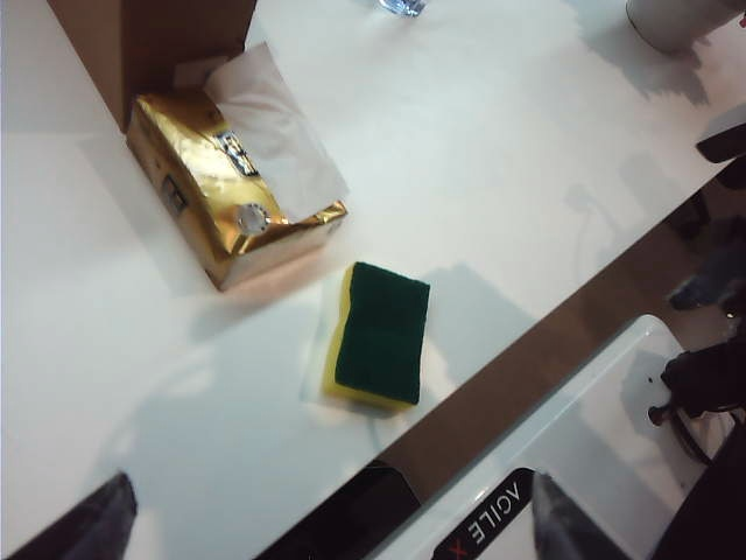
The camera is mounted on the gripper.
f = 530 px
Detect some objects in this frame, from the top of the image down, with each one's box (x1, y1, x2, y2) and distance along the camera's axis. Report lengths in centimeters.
brown cardboard box: [48, 0, 256, 132], 32.9 cm
gold tissue pack: [127, 90, 347, 290], 35.4 cm
green yellow sponge: [324, 262, 429, 408], 39.6 cm

